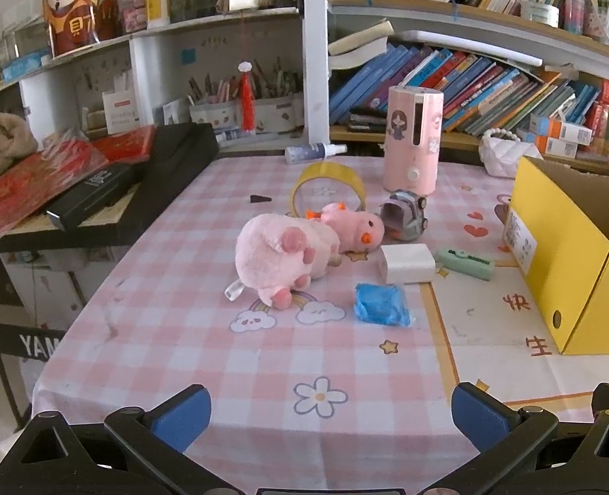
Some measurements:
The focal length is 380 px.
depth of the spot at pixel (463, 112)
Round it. Around 73 centimeters.
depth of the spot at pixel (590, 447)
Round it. Around 6 centimeters.
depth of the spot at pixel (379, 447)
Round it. Around 23 centimeters.
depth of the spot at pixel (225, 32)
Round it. Around 88 centimeters.
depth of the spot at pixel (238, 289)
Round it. Around 35 centimeters.
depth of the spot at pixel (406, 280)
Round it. Around 37 centimeters.
